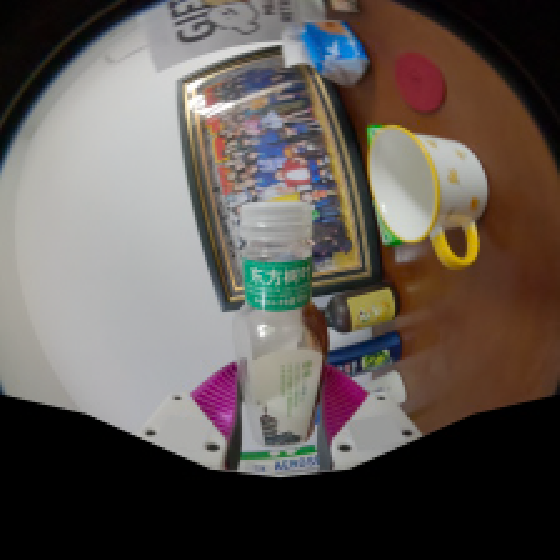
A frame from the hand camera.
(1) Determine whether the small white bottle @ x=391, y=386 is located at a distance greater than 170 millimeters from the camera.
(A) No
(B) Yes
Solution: (B) Yes
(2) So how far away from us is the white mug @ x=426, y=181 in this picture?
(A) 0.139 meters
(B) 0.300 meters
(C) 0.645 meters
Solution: (A) 0.139 meters
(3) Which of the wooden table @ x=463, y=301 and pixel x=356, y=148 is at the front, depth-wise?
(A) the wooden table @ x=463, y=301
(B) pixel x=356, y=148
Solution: (A) the wooden table @ x=463, y=301
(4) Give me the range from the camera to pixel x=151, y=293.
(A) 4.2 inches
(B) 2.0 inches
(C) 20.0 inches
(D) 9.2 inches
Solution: (C) 20.0 inches
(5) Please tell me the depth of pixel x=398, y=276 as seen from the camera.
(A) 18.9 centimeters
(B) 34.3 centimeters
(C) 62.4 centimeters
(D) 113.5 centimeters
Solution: (B) 34.3 centimeters
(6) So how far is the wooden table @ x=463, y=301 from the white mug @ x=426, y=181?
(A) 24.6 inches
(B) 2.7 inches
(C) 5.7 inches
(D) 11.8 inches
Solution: (C) 5.7 inches
